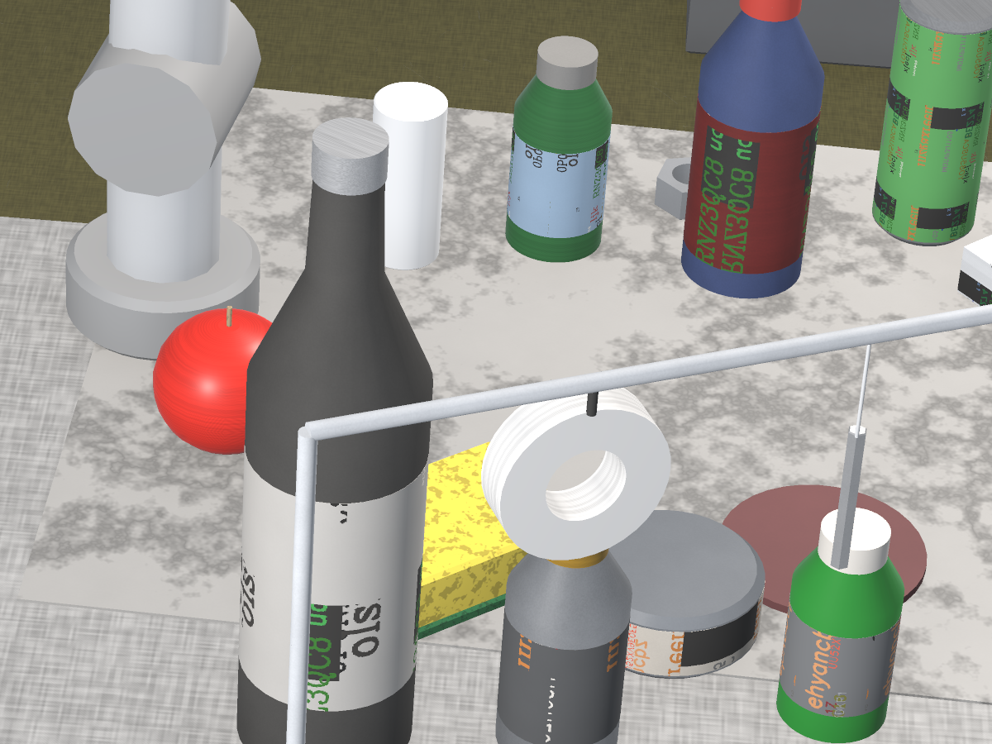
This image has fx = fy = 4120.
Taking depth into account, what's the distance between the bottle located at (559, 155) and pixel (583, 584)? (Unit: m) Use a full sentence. The distance of the bottle located at (559, 155) from pixel (583, 584) is about 0.38m.
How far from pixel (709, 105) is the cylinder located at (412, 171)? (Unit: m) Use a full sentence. The distance separating the cylinder located at (412, 171) and pixel (709, 105) is roughly 0.15m.
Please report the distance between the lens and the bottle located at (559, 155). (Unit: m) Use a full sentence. The range from the camera to the bottle located at (559, 155) is 2.04m.
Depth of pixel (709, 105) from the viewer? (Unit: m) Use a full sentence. Seen from the camera, pixel (709, 105) lies at a depth of 2.02m.
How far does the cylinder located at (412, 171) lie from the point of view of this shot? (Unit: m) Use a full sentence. From the look of it, the cylinder located at (412, 171) is 2.03m from the camera.
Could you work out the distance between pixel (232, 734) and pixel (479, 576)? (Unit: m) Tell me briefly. The distance from pixel (232, 734) to pixel (479, 576) is 0.14m.
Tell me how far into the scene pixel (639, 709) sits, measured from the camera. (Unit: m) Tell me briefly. The distance between the lens and pixel (639, 709) is 1.80m.
